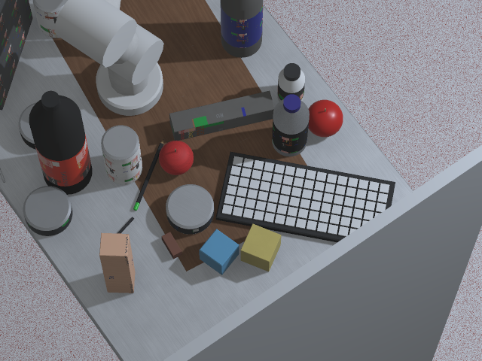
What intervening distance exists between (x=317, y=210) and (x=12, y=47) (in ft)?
2.046

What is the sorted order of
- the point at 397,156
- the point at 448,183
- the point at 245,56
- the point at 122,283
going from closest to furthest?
1. the point at 448,183
2. the point at 122,283
3. the point at 245,56
4. the point at 397,156

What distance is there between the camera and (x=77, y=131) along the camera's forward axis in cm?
289.6

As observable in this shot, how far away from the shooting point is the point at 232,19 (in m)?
3.072

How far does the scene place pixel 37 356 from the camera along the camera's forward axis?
393.5 centimetres

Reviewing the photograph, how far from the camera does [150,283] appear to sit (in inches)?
119.55

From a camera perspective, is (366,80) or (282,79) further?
(366,80)

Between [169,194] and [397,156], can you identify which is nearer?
[169,194]

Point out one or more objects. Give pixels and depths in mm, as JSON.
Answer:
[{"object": "keyboard", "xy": [300, 198], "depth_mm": 3082}, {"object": "can", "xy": [190, 209], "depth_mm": 3051}]

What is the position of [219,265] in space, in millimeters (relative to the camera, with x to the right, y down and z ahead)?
(-37, 148, 3004)

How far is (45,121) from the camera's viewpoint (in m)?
2.859

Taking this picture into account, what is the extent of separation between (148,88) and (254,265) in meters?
0.382

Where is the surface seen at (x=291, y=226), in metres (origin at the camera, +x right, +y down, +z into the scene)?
(0.088, 0.080, 3.061)

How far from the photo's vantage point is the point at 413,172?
13.475ft

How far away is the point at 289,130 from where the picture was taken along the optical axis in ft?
9.911

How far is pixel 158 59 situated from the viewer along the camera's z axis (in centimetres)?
306.3

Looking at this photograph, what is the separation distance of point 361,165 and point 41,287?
1.139m

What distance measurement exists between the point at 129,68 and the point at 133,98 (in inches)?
5.98
